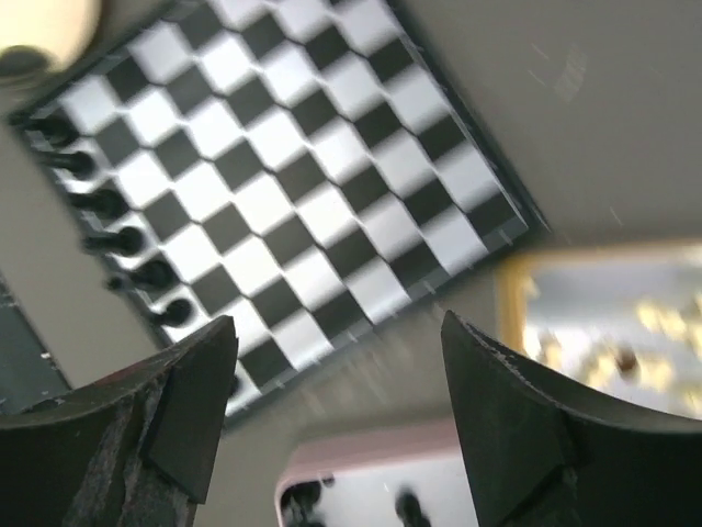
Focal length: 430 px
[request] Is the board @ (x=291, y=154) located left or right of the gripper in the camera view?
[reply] left
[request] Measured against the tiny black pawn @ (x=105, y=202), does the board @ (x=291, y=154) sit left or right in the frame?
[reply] right
